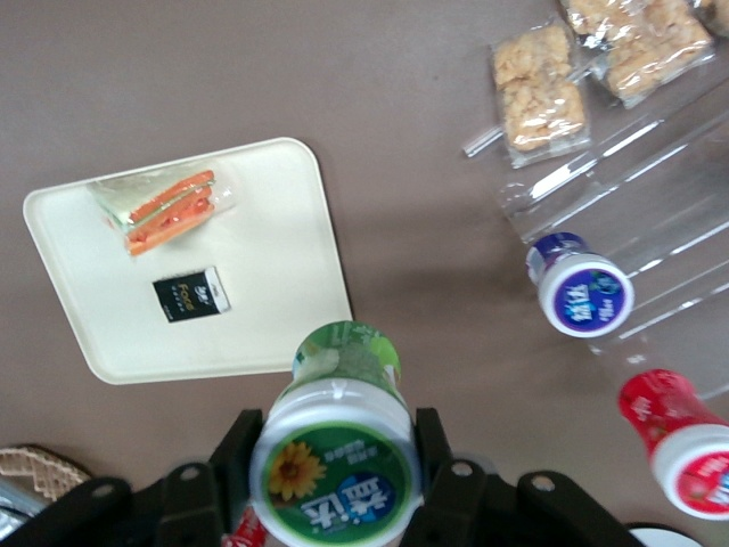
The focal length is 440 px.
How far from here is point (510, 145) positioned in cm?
37.1

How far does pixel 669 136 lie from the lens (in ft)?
1.287

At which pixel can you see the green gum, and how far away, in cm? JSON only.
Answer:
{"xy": [337, 456], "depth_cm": 13.3}

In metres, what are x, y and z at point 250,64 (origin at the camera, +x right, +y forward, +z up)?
(-0.120, 0.438, 0.211)

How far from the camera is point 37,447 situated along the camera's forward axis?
67.9 centimetres

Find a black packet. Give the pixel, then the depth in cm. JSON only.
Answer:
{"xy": [190, 293], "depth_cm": 50.1}

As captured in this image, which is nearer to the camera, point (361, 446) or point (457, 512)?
point (457, 512)

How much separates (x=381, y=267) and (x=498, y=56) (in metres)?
0.233

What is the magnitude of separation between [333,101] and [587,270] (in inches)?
11.44

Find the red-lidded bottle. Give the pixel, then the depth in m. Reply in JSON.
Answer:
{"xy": [680, 442], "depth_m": 0.251}

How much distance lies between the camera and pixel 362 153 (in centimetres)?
44.9

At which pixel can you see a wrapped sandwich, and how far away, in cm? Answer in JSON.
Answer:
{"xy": [161, 206], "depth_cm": 42.7}

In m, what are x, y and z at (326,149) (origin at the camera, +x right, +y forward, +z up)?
(-0.045, 0.454, 0.129)

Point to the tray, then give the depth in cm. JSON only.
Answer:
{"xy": [272, 262], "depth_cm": 50.3}

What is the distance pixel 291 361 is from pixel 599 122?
0.421m

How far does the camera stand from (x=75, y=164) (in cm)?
50.7

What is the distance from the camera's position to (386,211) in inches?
18.26

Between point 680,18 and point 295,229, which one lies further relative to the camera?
point 295,229

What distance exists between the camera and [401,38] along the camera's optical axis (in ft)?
1.335

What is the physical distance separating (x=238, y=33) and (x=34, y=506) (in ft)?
2.500

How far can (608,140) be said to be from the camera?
403mm

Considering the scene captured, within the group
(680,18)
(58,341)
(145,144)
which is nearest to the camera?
(680,18)
